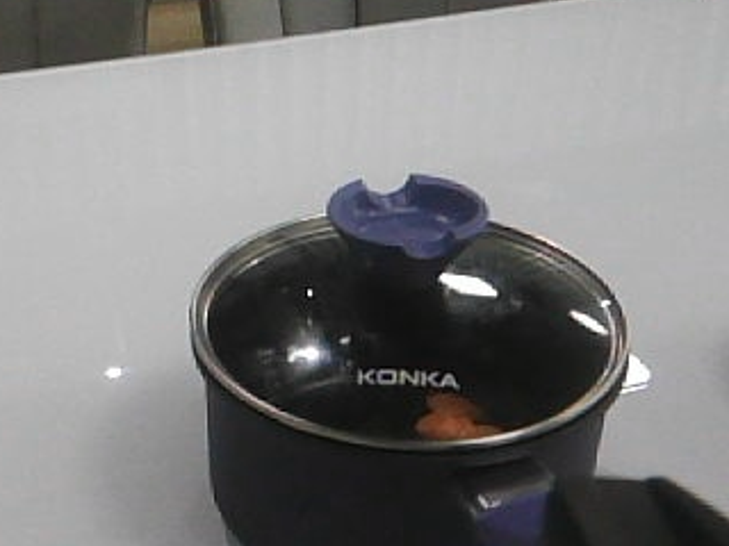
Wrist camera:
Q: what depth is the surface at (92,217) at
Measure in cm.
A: 69.8 centimeters
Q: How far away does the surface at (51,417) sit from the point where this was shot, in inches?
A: 20.5 inches
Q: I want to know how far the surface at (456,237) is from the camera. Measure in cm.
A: 41.1 centimeters
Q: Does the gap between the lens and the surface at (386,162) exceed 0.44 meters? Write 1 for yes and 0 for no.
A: 1
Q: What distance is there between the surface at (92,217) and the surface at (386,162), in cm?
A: 20.8 centimeters
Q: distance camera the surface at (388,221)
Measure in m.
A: 0.433 meters
